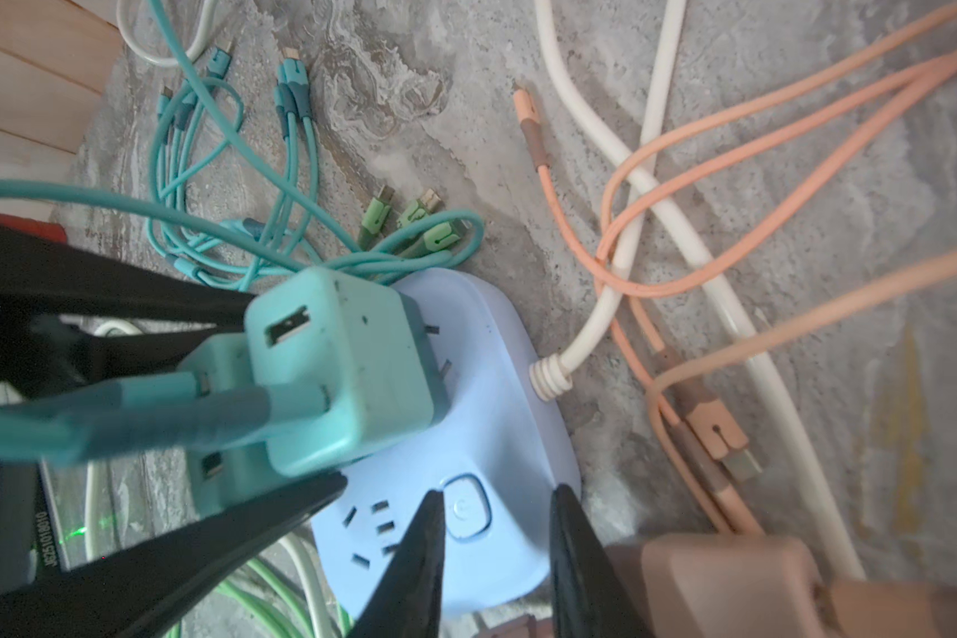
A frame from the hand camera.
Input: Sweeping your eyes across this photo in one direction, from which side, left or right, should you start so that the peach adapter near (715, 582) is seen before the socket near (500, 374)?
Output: Right.
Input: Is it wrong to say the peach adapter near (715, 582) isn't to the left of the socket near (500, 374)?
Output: No.
